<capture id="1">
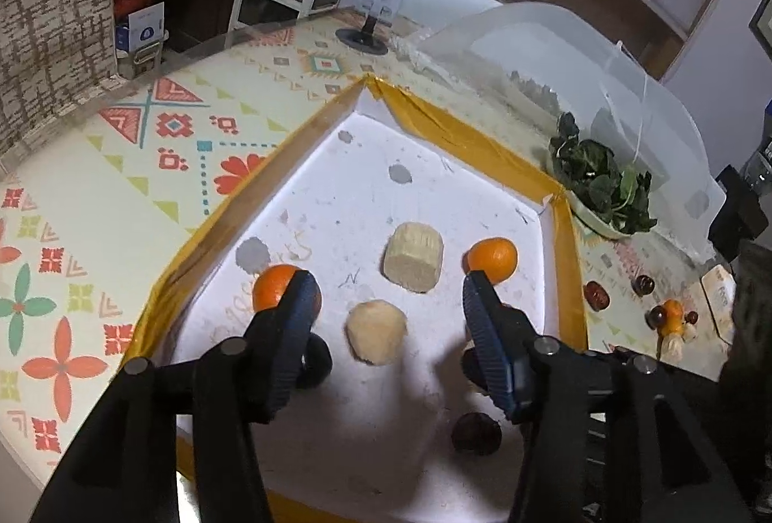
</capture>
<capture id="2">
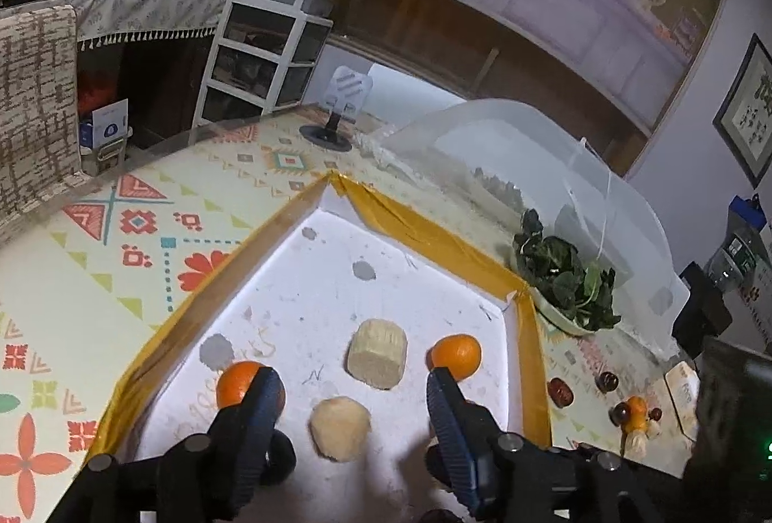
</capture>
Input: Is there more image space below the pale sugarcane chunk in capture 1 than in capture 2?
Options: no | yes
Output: yes
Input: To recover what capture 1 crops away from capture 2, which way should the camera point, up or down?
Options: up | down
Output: up
